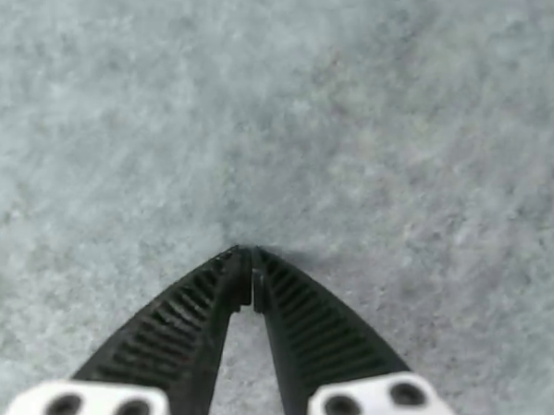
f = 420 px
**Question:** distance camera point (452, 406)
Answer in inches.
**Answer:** About 5.4 in from the camera.

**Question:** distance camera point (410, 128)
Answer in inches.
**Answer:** About 4.4 in from the camera.

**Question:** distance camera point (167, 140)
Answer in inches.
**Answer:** About 4.3 in from the camera.

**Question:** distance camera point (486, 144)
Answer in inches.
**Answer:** About 4.5 in from the camera.

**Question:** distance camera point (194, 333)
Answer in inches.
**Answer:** About 3.7 in from the camera.

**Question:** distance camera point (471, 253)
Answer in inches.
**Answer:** About 4.9 in from the camera.

